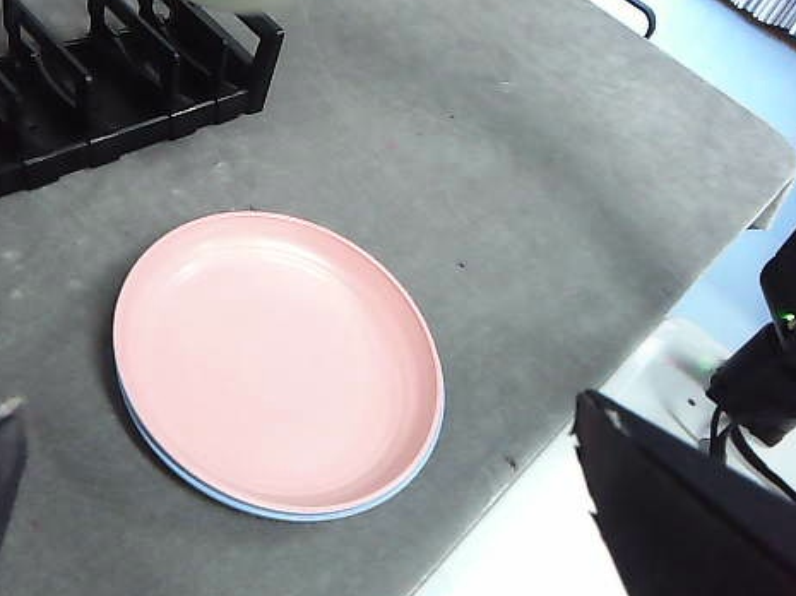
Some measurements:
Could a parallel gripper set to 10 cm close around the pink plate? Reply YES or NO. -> NO.
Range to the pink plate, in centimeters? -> Somewhere near 48.1 cm.
